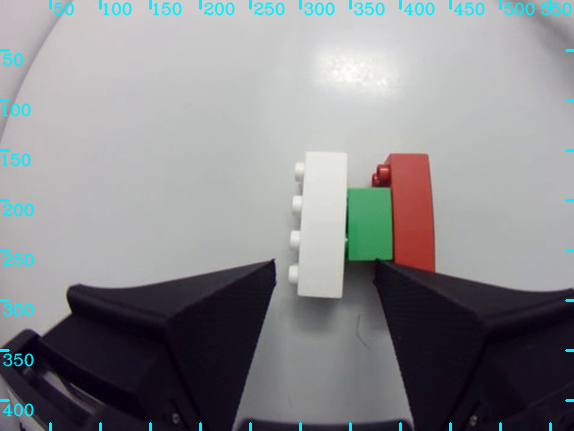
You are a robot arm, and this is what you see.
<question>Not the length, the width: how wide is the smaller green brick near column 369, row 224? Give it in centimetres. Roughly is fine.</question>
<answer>2 cm</answer>
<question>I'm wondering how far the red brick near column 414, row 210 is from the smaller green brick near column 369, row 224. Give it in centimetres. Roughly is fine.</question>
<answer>2 cm</answer>
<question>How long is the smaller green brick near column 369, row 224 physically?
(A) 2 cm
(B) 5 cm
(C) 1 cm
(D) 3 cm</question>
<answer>D</answer>
